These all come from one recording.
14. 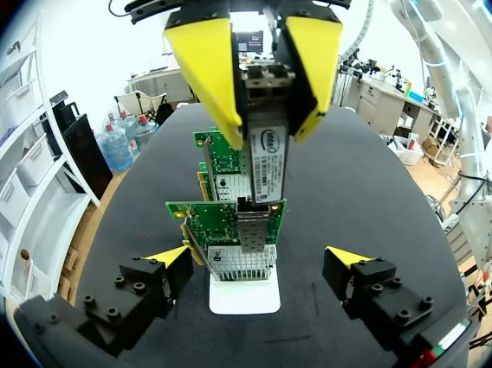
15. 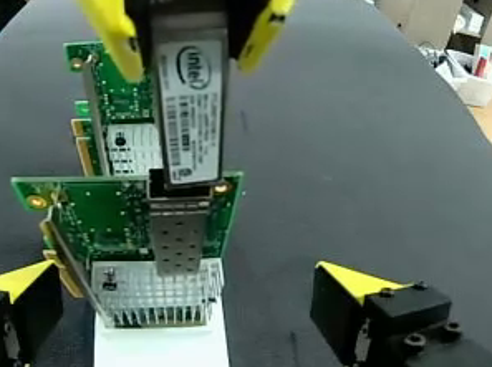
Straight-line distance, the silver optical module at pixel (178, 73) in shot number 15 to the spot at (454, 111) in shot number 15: 480 millimetres.
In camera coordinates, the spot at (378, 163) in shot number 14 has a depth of 360 millimetres.
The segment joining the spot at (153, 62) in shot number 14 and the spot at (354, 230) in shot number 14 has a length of 2901 millimetres.
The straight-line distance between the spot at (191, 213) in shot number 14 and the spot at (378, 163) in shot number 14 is 444 millimetres.
